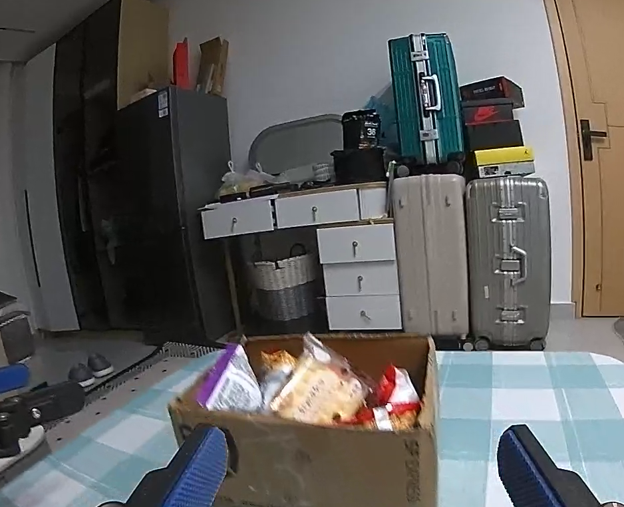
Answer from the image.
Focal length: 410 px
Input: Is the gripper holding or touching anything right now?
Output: No, its two blue-padded fingers are open and don't appear to be gripping anything.
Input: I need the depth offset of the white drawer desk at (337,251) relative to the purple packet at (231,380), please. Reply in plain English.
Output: The white drawer desk at (337,251) is farther by 1.73 m.
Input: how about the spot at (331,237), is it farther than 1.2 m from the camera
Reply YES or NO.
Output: YES
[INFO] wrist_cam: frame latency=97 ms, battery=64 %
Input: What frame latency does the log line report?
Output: 97 ms
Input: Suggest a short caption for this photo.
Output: Box of packaged snacks on a checked tablecloth
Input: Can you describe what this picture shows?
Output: An open cardboard box of wrapped packets sits on a blue-and-white checked surface, with suitcases, a white desk with drawers and a wooden door in the room behind.
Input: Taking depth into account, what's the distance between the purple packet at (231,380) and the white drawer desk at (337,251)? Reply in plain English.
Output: 1.74 m or so.
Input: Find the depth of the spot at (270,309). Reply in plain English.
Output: 2.21 m, roughly.
